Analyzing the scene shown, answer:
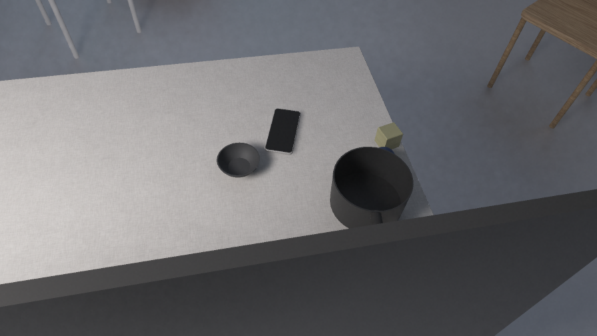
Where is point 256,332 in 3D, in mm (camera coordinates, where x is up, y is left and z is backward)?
(-198, 51, -533)

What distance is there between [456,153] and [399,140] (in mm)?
1162

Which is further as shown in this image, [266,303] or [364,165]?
[364,165]

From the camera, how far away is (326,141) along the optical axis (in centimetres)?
111.1

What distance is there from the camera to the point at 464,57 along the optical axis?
257.7 cm

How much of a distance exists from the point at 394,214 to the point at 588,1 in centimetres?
194.6

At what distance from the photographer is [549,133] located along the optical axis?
88.00 inches

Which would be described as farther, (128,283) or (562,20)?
(562,20)

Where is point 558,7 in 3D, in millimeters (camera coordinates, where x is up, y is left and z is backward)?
(766, -1239, -2103)

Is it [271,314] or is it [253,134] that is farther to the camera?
[253,134]

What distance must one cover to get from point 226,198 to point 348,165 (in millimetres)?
287

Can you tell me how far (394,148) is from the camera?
3.623 feet

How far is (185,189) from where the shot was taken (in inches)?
39.68

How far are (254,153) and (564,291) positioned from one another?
4.672ft

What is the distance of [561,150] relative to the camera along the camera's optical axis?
2168 millimetres

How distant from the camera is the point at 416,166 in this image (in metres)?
2.071

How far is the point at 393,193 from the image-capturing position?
101.9cm
